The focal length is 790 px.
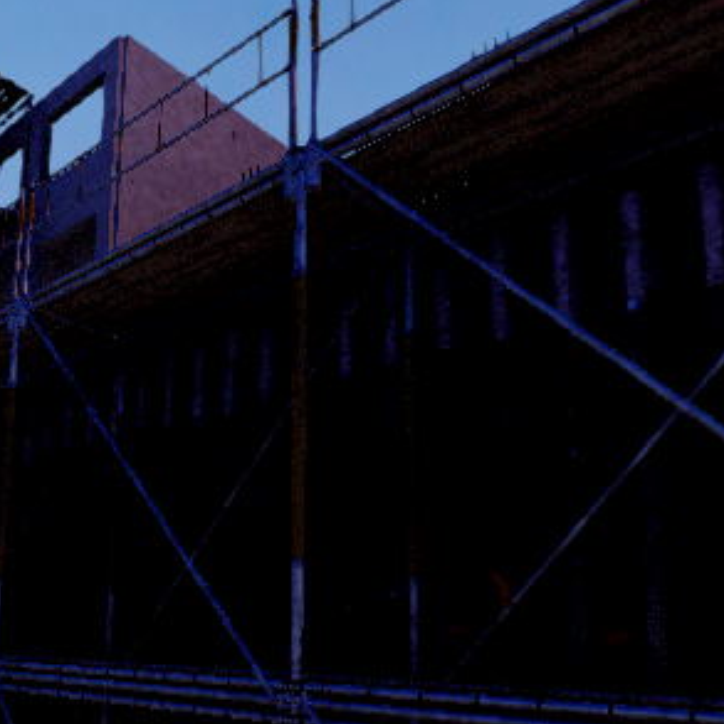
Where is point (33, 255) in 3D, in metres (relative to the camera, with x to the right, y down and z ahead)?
(-9.30, -2.97, 21.72)

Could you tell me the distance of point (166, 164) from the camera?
2179 centimetres

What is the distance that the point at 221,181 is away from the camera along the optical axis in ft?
77.2

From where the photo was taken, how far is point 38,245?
21.7 meters

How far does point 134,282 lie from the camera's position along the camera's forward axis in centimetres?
821

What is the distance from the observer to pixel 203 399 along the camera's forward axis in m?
8.65

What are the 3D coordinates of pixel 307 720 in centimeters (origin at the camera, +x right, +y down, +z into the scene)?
(-35, 232, 483)

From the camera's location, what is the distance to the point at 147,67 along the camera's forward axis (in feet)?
72.1

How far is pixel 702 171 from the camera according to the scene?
6.28 metres

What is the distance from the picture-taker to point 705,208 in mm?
6189

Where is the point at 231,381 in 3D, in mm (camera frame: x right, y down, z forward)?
(-1446, 232, 8442)

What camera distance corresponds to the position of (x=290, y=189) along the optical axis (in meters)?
6.25
